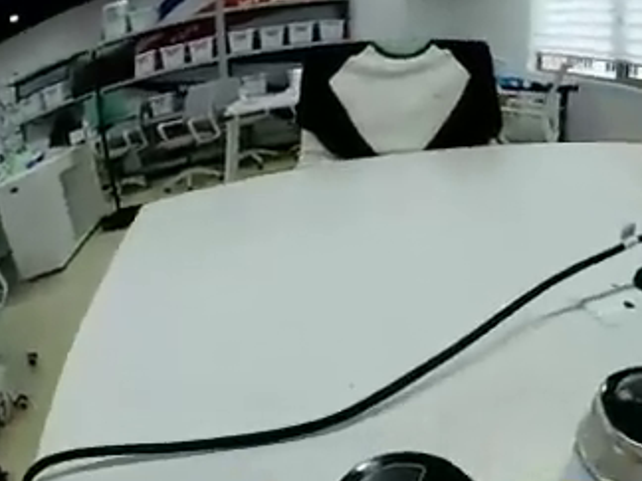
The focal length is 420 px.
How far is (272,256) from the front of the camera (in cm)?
45.1

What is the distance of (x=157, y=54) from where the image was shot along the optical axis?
159.50 inches

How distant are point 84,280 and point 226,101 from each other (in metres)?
2.15

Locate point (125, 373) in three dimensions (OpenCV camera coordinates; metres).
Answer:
(-0.162, 0.096, 0.298)

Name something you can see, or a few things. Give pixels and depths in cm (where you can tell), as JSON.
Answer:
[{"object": "black cable", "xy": [359, 408]}, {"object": "white table", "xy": [363, 295], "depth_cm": 35.1}]

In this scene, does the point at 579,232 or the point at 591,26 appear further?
the point at 591,26

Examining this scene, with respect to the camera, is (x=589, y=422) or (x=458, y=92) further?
(x=458, y=92)

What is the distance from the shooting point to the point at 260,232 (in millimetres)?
519

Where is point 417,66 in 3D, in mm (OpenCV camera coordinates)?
(203, -417, 907)

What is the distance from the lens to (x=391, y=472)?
0.10 metres

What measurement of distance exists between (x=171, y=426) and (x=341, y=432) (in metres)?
0.11

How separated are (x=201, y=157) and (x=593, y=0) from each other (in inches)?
148.43

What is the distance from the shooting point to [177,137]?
3773 millimetres

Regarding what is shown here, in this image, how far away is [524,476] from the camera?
168 mm

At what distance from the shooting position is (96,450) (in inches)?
8.21

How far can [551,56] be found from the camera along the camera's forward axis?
3.11 metres

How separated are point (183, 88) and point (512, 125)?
3516 millimetres

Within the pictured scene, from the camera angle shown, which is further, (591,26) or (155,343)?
(591,26)
